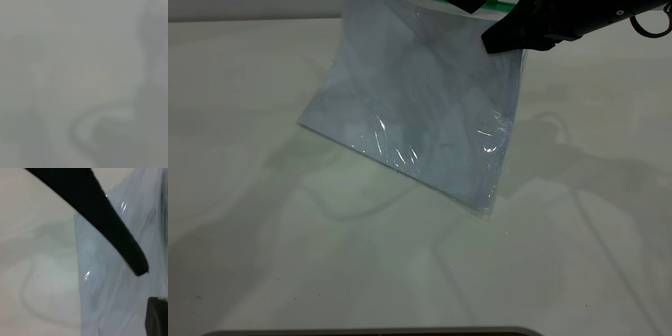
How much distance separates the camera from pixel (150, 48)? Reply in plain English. I'd say 16.7 in.
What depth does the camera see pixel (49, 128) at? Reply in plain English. Approximately 15.4 in.
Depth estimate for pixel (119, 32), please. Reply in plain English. Close to 17.2 in.
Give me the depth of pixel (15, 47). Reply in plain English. The camera is 17.3 in from pixel (15, 47).
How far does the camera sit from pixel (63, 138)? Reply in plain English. Around 15.1 in.
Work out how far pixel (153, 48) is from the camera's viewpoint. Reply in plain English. It's 16.7 in away.
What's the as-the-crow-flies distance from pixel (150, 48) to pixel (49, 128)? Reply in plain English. It comes to 5.3 in.
